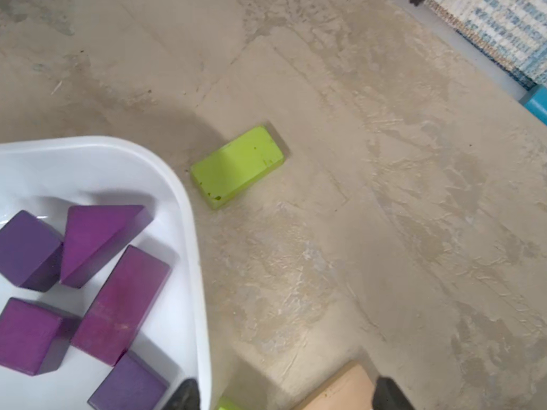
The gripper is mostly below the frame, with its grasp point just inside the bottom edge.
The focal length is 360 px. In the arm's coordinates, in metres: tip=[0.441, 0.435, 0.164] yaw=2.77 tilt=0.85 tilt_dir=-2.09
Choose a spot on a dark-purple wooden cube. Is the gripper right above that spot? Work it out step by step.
Dark-purple wooden cube: at (126, 396)
Where the gripper would land: (251, 376)
Gap right in the image ≈ -0.069 m
Gap up in the image ≈ -0.010 m
Image right, in the arm's axes = (cos(yaw), sin(yaw)) = (cos(2.77), sin(2.77)) = (-0.932, 0.363)
Image up, in the arm's axes = (-sin(yaw), cos(yaw)) = (-0.363, -0.932)
Move = gap right × image right + gap up × image up = -0.069 × (-0.932, 0.363) + (-0.010) × (-0.363, -0.932) = (0.068, -0.016) m
Goal = tip + move = (0.441, 0.435) + (0.068, -0.016) = (0.509, 0.419) m
Length of the move = √(0.068² + (-0.016)²) = 0.070 m
Lined up (within 0.02 m)? 0.070 ≥ 0.02, so no
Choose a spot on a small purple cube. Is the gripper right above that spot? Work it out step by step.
Small purple cube: at (27, 343)
Where the gripper would land: (251, 376)
Gap right in the image ≈ -0.119 m
Gap up in the image ≈ 0.015 m
Image right, in the arm's axes = (cos(yaw), sin(yaw)) = (cos(2.77), sin(2.77)) = (-0.932, 0.363)
Image up, in the arm's axes = (-sin(yaw), cos(yaw)) = (-0.363, -0.932)
Move = gap right × image right + gap up × image up = -0.119 × (-0.932, 0.363) + 0.015 × (-0.363, -0.932) = (0.105, -0.057) m
Goal = tip + move = (0.441, 0.435) + (0.105, -0.057) = (0.546, 0.378) m
Length of the move = √(0.105² + (-0.057)²) = 0.119 m
Lined up (within 0.02 m)? 0.119 ≥ 0.02, so no
